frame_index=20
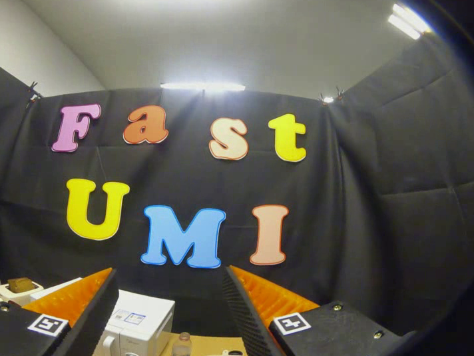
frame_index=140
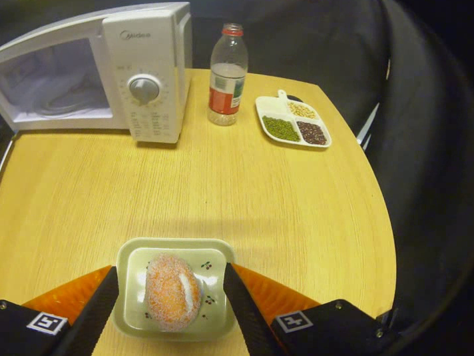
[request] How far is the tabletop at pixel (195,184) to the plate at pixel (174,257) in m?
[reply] 0.13 metres
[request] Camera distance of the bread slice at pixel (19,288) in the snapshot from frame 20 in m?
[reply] 0.38 metres
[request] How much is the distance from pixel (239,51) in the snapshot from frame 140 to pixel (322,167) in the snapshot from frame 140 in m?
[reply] 0.26 metres
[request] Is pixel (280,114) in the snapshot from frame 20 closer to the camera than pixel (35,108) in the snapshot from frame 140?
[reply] no
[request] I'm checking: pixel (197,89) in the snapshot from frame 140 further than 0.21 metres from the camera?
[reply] yes
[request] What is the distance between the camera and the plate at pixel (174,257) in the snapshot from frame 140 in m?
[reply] 0.21 metres
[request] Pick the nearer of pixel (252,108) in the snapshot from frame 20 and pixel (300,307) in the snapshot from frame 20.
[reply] pixel (300,307) in the snapshot from frame 20
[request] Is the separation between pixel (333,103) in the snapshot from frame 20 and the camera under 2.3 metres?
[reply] yes
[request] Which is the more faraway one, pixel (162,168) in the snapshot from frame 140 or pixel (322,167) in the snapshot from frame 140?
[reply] pixel (322,167) in the snapshot from frame 140
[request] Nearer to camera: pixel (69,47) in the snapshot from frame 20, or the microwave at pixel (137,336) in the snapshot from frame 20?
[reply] the microwave at pixel (137,336) in the snapshot from frame 20
